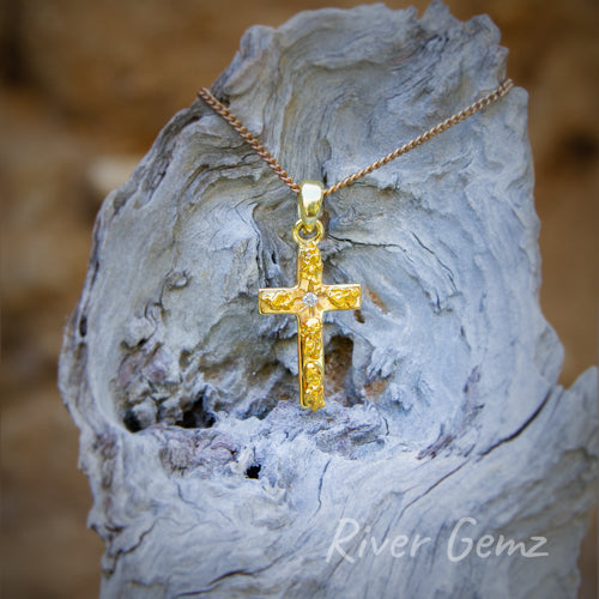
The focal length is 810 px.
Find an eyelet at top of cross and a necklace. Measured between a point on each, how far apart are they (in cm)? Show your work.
Eyelet at top of cross: pixel (309, 213), depth ≈ 9.9 cm
Necklace: pixel (308, 249), depth ≈ 10.0 cm
Difference in the image plane ≈ 0.4 cm
Depth difference = 10.0 − 9.9 = 0.1 cm
Straight-line distance = √(difference in the image plane² + depth difference²) = √(0.4² + 0.1²) = 0.4 cm
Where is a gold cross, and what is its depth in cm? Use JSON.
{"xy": [310, 312], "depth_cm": 10.0}
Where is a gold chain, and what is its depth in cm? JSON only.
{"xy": [377, 163], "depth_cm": 10.0}
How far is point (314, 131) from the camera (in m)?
0.10
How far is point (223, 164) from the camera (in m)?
0.10
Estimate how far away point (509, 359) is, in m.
0.09
